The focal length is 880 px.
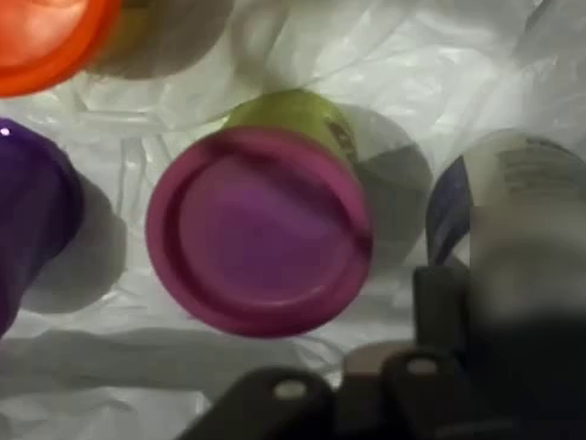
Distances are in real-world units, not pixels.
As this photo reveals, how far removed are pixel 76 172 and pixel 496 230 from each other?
129 mm

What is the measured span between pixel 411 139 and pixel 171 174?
0.241 ft

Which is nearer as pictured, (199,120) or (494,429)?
(494,429)

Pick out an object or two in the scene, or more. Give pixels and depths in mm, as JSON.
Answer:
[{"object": "pink-lidded tub", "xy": [259, 228], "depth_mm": 201}]

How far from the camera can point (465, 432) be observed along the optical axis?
0.102 m

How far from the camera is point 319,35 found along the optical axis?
22.7 centimetres

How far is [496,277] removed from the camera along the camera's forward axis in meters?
0.165

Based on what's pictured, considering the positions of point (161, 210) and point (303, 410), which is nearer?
point (303, 410)

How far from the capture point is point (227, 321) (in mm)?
207

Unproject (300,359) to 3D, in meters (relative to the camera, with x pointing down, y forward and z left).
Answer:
(0.042, 0.267, -0.003)

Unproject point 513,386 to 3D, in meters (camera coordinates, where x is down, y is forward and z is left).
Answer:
(0.030, 0.155, -0.040)

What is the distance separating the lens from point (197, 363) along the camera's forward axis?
272 mm

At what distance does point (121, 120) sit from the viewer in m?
0.239

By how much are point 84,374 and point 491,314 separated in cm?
15.6

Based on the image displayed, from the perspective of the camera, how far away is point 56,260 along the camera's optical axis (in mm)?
266

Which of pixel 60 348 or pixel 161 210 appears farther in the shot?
pixel 60 348

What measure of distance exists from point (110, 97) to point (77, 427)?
0.084 metres

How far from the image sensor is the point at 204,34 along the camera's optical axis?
0.746 ft
